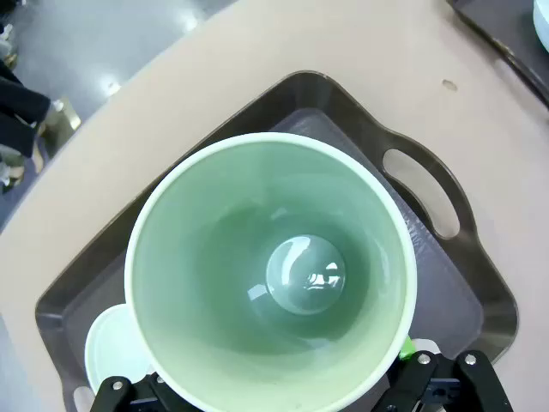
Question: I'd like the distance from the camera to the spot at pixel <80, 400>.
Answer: 24.7 centimetres.

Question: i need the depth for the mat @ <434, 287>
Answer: Roughly 23.3 centimetres.

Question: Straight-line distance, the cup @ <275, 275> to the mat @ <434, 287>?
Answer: Roughly 14.4 centimetres.

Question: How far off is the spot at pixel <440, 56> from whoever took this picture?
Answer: Roughly 27.8 centimetres from the viewpoint.

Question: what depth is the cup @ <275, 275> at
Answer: Around 19.3 centimetres.

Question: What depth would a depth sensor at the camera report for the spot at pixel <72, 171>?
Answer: Depth: 29.9 centimetres.

